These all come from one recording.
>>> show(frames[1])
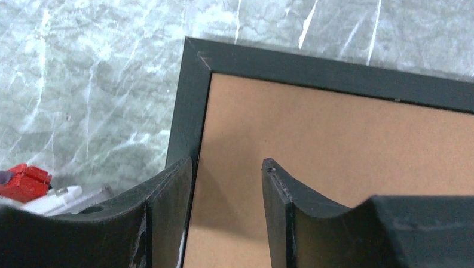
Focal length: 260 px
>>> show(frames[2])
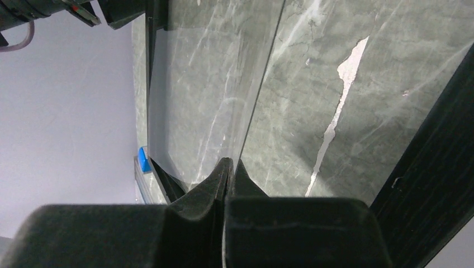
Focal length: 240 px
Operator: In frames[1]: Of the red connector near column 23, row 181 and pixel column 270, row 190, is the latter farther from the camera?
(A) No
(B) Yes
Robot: (A)
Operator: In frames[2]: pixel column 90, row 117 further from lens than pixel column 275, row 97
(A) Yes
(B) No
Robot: (A)
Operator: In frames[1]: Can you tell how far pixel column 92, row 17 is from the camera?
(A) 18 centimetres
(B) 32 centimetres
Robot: (A)
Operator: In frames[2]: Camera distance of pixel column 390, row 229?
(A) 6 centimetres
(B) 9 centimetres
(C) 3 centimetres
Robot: (B)
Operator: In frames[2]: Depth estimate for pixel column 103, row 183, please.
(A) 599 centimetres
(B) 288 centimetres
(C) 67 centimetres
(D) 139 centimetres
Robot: (C)
